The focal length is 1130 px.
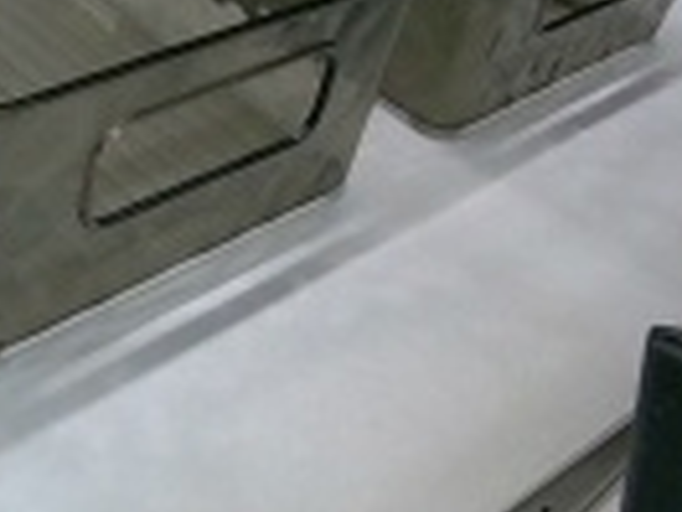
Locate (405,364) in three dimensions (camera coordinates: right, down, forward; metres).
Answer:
(0.016, 0.029, 0.306)

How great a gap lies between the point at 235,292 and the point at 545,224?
0.113 m

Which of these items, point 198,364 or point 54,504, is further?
point 198,364

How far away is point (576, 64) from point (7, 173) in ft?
0.875

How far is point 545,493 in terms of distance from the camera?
0.282 metres

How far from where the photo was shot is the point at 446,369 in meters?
0.309

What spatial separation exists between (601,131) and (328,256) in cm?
13.9

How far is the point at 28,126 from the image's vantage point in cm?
22.5

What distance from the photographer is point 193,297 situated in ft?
0.994

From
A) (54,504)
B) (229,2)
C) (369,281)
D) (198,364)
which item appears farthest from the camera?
(229,2)

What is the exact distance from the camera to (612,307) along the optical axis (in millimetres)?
348

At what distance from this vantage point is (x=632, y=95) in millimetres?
453

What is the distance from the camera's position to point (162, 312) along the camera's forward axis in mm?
295

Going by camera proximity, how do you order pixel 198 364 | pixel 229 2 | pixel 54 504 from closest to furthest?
1. pixel 54 504
2. pixel 198 364
3. pixel 229 2

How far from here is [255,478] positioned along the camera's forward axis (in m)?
0.262

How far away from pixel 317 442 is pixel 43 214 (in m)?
0.087

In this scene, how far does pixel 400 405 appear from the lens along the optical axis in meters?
0.293

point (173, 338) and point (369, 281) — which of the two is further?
point (369, 281)

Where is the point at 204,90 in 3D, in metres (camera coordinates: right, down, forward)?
(-0.033, -0.039, 0.264)

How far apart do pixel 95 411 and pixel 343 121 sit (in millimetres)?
116

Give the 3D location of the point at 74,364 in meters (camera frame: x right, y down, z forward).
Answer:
(-0.066, 0.027, 0.273)

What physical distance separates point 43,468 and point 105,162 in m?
0.115

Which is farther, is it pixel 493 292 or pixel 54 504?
pixel 493 292
